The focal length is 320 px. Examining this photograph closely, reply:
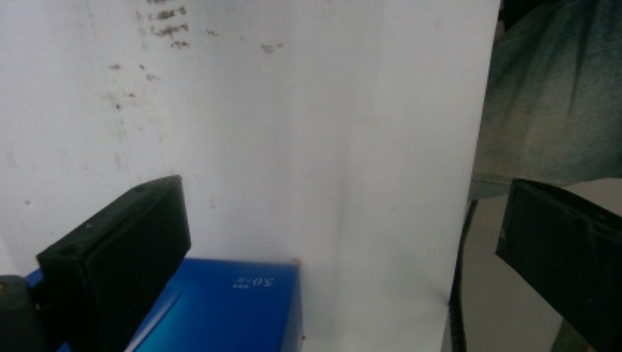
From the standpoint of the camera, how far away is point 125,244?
6.5 centimetres

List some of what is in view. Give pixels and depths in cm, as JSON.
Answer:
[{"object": "blue box", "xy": [226, 308], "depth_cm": 24.8}]

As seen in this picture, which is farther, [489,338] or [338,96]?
[489,338]

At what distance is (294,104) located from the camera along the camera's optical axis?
0.252 metres

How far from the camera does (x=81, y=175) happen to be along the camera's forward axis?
0.964 feet

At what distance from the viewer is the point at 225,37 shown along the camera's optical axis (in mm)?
239

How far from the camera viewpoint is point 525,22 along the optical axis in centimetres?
38.8

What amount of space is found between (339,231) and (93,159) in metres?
0.232

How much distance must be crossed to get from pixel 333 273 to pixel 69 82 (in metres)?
0.284

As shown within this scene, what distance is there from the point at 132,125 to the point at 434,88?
249 mm

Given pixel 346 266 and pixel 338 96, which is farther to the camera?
pixel 346 266

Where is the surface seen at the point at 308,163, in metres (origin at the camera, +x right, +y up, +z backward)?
(-0.002, 0.011, -0.267)

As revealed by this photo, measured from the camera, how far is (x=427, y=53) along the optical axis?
229mm

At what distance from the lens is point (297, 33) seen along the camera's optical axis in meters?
0.233

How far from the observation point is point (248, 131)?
0.263 metres

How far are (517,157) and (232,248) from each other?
1.085 ft

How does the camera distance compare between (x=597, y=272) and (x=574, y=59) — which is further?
(x=574, y=59)

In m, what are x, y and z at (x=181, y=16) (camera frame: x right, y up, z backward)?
(-0.098, 0.120, -0.237)
